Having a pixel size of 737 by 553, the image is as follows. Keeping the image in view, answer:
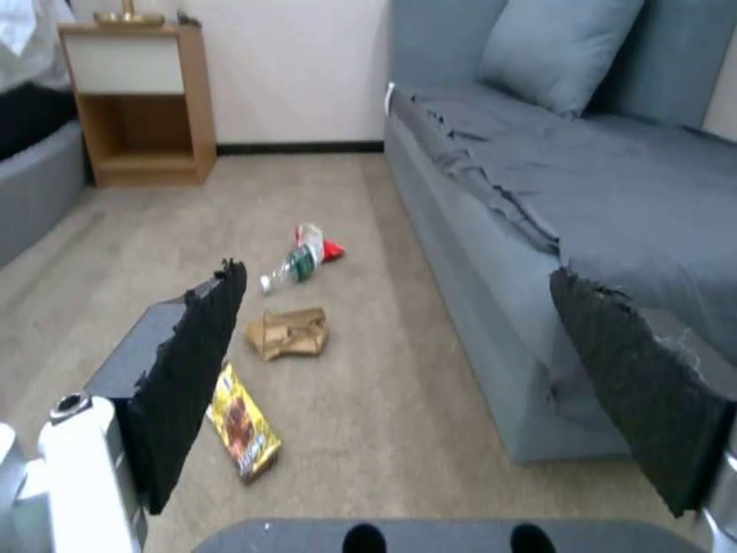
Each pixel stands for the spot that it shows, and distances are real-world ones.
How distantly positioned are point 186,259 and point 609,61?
1.32 metres

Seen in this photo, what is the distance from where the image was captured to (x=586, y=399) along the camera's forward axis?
0.52m

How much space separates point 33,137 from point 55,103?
186 mm

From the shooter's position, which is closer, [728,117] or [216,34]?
[728,117]

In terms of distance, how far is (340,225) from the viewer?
1301 millimetres

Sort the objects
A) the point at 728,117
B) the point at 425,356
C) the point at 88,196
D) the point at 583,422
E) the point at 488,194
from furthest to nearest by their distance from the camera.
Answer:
the point at 88,196 → the point at 728,117 → the point at 425,356 → the point at 488,194 → the point at 583,422

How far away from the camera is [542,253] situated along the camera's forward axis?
0.53 m

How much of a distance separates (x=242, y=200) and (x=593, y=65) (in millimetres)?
1223

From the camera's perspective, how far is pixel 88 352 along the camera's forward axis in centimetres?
80.5

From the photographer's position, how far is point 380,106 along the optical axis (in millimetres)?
1832

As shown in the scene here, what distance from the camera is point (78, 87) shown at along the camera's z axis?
4.375 feet

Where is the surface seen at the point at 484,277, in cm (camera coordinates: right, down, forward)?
(21.1, 0.0, 68.3)

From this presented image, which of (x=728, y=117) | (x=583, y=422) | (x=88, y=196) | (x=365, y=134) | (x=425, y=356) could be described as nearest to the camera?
(x=583, y=422)

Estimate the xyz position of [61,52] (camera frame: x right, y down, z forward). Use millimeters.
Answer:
(-1106, -607, 1332)

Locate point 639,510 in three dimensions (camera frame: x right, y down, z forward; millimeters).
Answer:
(432, 279, 590)

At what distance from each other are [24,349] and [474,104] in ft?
4.09

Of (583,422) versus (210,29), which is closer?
(583,422)

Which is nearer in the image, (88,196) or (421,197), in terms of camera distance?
(421,197)

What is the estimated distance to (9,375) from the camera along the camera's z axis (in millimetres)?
750

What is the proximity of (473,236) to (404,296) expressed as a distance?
33.0 cm

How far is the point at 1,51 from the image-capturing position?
1.03 m

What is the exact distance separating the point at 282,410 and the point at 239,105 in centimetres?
137.6

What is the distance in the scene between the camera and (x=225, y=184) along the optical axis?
5.069ft
